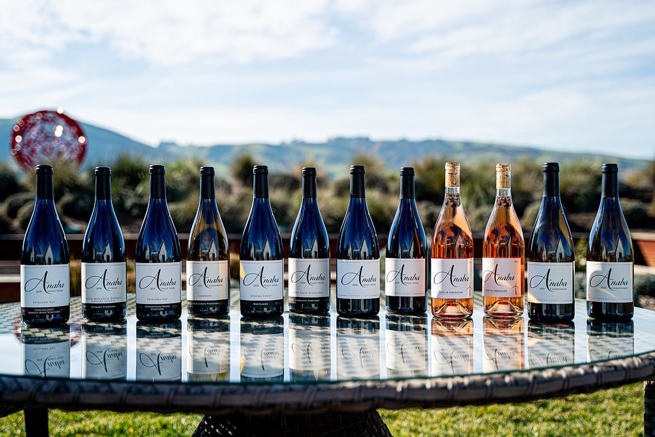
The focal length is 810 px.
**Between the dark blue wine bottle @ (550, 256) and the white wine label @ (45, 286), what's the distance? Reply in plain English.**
About 0.9 meters apart.

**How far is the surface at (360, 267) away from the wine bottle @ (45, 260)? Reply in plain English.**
0.6 meters

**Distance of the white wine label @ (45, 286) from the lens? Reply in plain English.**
Looks like 1.5 meters.

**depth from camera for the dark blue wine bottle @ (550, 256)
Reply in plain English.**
About 1.5 meters.

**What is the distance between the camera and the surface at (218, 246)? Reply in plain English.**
The surface at (218, 246) sits about 1.7 meters away.

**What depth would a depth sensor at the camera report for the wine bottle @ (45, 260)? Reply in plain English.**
Looks like 1.5 meters.

